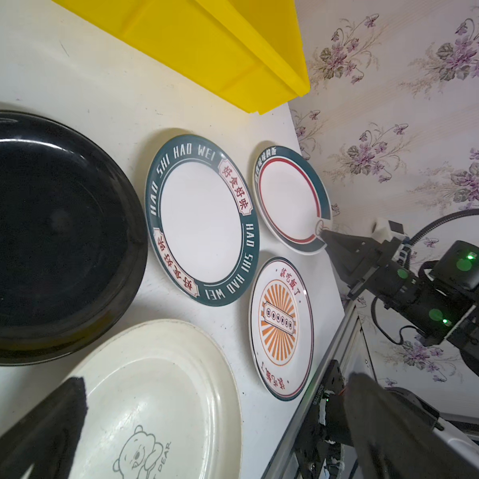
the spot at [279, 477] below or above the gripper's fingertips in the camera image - below
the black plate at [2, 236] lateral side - left
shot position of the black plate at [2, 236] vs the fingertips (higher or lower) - higher
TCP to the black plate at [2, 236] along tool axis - 8.9 cm
